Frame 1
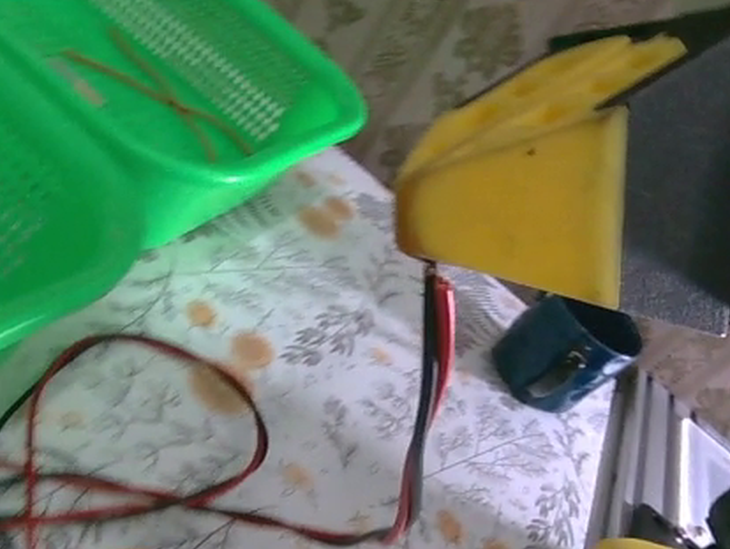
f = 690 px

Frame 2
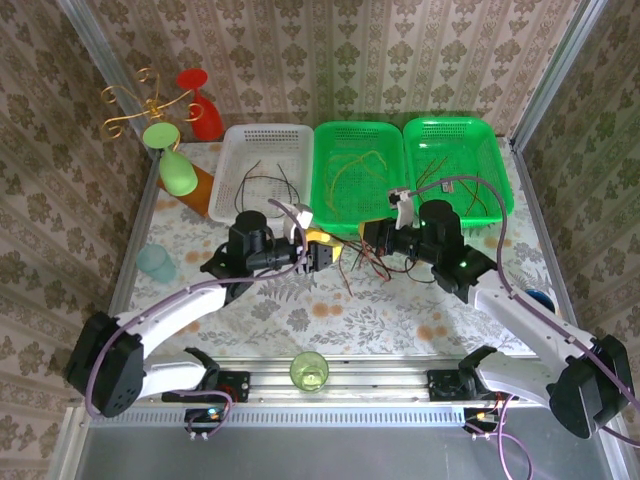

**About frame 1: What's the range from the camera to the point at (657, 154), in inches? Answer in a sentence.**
By my estimate, the point at (657, 154) is 5 in from the camera.

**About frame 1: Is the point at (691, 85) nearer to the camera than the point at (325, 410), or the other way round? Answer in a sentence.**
Out of the point at (325, 410) and the point at (691, 85), closest to the camera is the point at (691, 85).

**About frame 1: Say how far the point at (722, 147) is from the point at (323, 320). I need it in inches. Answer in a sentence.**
Going straight from the point at (722, 147) to the point at (323, 320) covers 15 in.

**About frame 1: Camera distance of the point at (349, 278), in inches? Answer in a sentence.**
The camera's distance to the point at (349, 278) comes out to 22 in.

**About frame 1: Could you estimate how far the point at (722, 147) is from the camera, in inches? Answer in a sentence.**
From the lens, the point at (722, 147) is about 5 in away.

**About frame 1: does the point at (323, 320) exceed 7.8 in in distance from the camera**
Yes.

